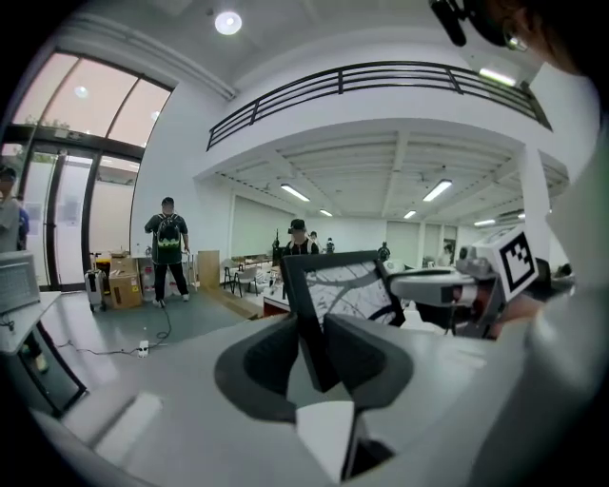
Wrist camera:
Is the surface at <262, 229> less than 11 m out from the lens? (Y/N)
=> Y
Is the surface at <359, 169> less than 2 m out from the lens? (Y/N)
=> N
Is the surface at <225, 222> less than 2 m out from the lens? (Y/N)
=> N
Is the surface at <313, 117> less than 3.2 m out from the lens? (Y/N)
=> Y
